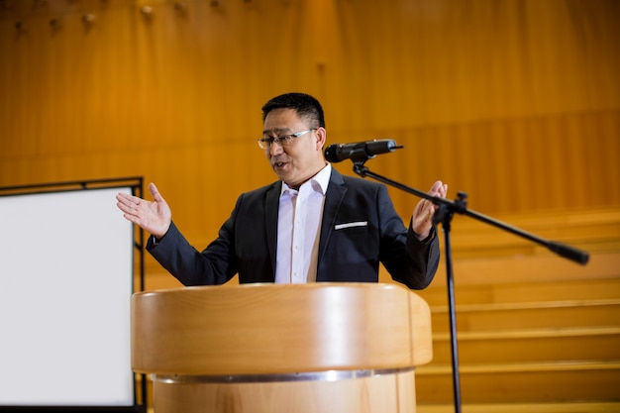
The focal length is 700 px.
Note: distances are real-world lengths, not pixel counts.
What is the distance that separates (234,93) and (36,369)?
3315 millimetres

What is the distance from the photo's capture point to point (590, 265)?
165 inches

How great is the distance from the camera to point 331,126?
570 cm

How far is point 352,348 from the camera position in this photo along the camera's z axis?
44.3 inches

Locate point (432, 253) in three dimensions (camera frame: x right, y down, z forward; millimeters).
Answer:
(275, 105, 1576)

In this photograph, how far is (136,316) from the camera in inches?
49.1

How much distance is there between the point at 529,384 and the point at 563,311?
547 mm

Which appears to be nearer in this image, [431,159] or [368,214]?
[368,214]

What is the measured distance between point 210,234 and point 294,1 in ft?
6.86

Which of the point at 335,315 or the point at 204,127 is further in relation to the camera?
the point at 204,127

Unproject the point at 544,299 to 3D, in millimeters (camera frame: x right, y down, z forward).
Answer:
(1351, 537, 4035)

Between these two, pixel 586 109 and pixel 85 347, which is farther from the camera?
pixel 586 109

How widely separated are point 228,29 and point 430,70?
68.4 inches

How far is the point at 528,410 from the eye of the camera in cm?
328

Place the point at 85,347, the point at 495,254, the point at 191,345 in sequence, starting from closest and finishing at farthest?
the point at 191,345, the point at 85,347, the point at 495,254

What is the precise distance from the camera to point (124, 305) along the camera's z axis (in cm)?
302

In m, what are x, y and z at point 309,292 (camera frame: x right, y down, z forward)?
(0.00, 0.14, 1.12)

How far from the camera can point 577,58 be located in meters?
5.44

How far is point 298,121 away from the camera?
6.24 feet

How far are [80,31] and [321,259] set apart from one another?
5059 millimetres

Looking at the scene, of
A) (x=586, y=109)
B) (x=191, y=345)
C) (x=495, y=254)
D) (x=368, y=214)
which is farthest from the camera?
(x=586, y=109)

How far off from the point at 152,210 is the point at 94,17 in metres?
5.02

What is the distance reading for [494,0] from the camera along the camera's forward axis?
5.61 metres
